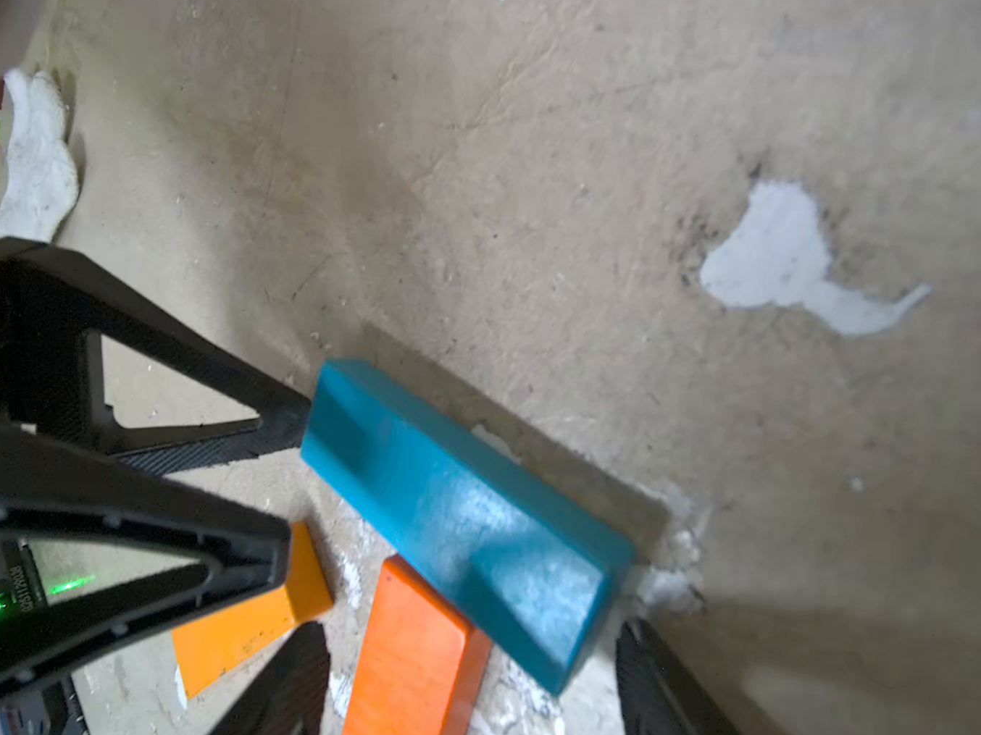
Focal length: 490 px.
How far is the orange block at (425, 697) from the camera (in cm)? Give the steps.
True span ≈ 3.2 cm
Edge pixels: (353, 679), (473, 709)
Span in the image = √((473 - 353)² + (709 - 679)²) = 124 px
Distance = focal length · true span / span in the image = 490 · 3.2 / 124 = 12.6 cm
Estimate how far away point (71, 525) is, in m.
0.083
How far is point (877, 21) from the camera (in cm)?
7.6
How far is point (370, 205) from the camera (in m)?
0.143
